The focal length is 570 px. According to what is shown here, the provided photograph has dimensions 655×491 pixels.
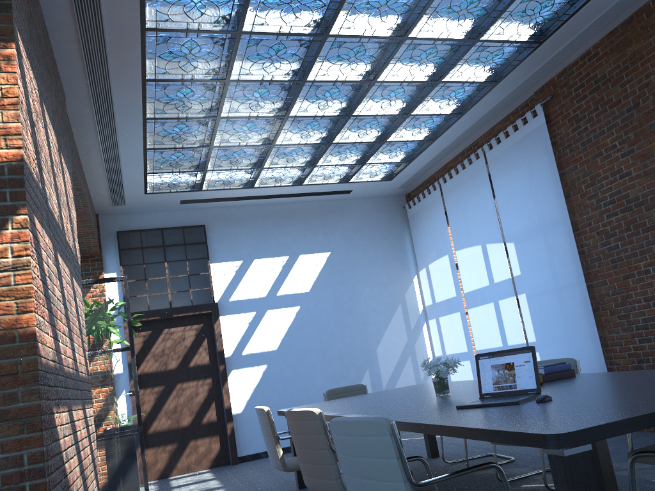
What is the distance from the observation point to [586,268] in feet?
20.8

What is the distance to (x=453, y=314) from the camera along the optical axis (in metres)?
8.96

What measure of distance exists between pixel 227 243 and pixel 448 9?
532 centimetres

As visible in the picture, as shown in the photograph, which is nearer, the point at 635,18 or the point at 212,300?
the point at 635,18

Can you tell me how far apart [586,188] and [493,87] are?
1.56 m

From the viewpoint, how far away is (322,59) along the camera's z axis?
5373mm

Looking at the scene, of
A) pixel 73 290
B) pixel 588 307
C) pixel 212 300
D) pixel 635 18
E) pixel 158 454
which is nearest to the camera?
pixel 73 290

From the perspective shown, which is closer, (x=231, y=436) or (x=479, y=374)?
(x=479, y=374)

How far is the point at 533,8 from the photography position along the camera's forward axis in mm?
5118

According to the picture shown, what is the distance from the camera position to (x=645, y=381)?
301 centimetres

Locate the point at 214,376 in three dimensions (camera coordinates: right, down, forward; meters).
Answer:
(-1.73, 1.66, 8.68)

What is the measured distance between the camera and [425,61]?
572 centimetres

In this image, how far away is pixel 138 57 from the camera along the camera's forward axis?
191 inches

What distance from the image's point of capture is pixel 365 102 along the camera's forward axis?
6417 millimetres

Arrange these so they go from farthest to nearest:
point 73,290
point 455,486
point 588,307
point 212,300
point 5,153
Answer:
point 212,300 > point 588,307 > point 455,486 > point 73,290 > point 5,153

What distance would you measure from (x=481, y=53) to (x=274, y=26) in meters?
2.24

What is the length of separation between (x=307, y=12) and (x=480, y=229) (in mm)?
4419

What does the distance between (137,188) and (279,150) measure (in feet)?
6.90

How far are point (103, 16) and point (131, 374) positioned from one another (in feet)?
11.2

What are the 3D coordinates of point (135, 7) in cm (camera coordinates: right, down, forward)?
(-143, -194, 423)

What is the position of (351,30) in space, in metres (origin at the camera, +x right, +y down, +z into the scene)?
(0.21, -2.09, 4.99)

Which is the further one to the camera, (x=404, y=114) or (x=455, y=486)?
(x=404, y=114)

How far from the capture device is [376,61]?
5579 millimetres
